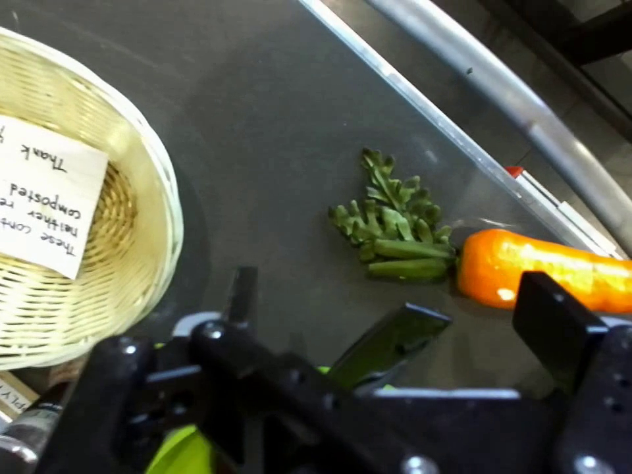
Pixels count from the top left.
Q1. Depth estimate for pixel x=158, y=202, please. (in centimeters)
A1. Approx. 24.0 cm.

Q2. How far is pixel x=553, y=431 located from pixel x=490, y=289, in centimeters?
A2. Approx. 16.8 cm.

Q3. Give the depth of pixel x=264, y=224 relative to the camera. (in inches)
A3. Approx. 11.1 in.

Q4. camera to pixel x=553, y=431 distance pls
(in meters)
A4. Approx. 0.082 m.

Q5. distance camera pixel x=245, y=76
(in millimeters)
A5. Approx. 268 mm.

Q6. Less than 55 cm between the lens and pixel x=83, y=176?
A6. Yes.

